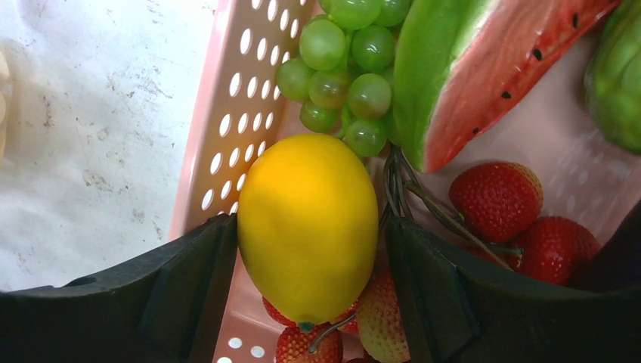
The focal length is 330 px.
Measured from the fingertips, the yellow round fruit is 3.2 cm away.
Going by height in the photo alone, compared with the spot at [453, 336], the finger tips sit higher.
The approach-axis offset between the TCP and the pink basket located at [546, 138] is 4.0 cm.
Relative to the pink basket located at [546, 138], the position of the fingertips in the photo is lower.
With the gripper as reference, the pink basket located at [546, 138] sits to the right.
